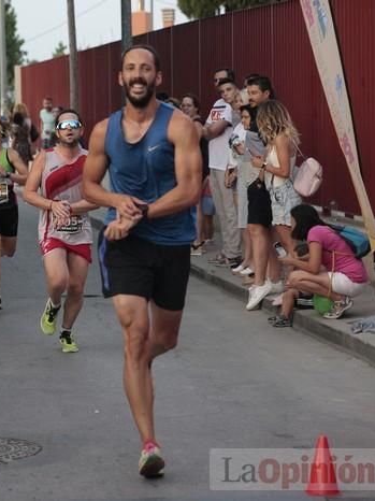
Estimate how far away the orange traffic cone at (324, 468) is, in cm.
702.0
